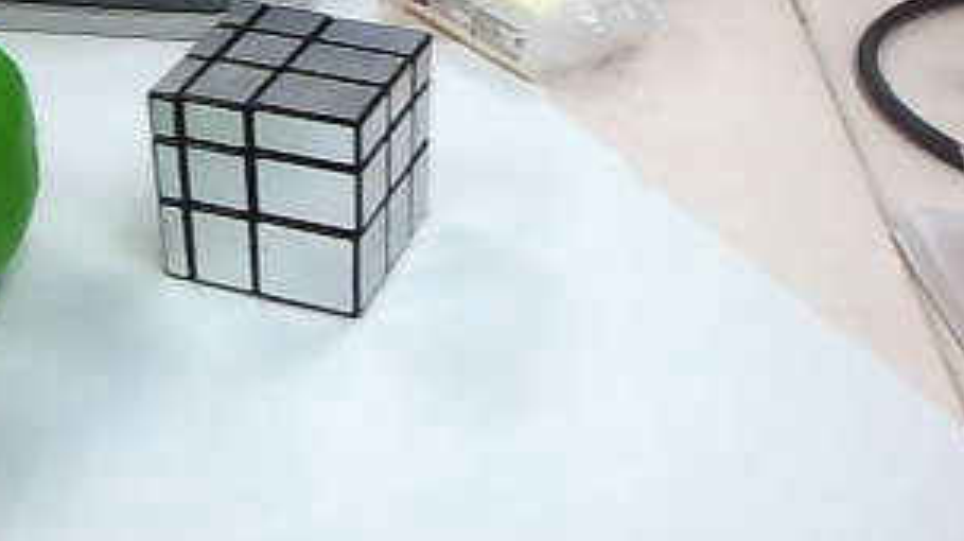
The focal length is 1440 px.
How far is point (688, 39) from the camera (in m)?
0.512
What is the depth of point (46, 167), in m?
0.435
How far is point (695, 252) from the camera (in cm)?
39.5
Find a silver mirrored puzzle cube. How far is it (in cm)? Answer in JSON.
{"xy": [287, 122], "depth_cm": 34.8}
